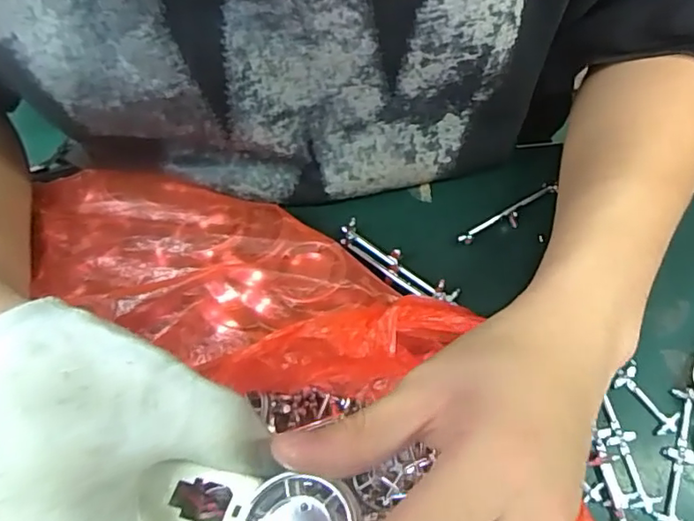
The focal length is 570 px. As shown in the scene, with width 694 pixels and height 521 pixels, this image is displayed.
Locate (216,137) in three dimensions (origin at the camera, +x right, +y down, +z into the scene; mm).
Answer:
(-62, -61, 289)

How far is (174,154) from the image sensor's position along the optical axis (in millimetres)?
342

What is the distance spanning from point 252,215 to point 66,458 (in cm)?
16.5

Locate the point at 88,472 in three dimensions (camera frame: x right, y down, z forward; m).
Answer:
(-0.073, 0.062, 0.179)

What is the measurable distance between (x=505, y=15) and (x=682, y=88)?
0.347 feet

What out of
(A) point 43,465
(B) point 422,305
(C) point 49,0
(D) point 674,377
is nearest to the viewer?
(A) point 43,465

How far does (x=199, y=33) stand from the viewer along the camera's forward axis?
249mm

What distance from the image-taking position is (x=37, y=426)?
0.594 feet

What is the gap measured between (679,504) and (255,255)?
253mm

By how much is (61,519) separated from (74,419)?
2.8cm

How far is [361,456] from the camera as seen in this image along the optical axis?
0.628 ft

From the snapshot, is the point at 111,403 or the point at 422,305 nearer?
the point at 111,403

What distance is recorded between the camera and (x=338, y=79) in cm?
28.9

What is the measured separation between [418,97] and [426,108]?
11 millimetres

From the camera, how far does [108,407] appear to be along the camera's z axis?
190 mm

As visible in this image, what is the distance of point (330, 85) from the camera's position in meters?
0.29

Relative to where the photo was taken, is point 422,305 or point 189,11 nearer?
point 189,11

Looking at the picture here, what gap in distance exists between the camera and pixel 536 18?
26.5 cm

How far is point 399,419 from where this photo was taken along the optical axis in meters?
0.20

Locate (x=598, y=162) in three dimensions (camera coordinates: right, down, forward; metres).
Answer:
(0.127, -0.049, 0.268)

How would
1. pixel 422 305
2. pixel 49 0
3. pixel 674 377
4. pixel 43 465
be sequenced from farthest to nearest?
pixel 674 377, pixel 422 305, pixel 49 0, pixel 43 465

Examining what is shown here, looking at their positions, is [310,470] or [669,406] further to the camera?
[669,406]

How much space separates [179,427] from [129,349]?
32mm
